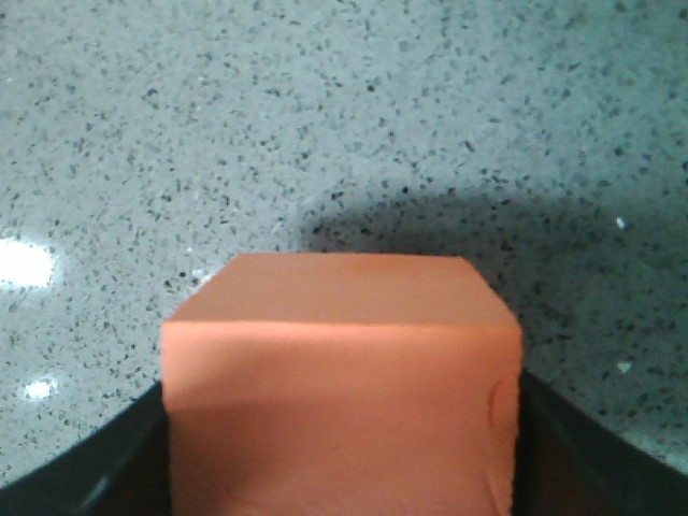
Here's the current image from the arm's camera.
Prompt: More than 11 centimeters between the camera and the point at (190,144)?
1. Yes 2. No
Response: 1. Yes

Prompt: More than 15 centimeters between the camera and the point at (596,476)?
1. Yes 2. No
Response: 2. No

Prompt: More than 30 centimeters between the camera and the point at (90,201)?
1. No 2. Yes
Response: 1. No

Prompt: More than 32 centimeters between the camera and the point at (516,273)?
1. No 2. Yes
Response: 1. No

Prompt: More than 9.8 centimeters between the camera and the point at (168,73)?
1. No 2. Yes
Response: 2. Yes

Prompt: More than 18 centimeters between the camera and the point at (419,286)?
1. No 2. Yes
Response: 1. No

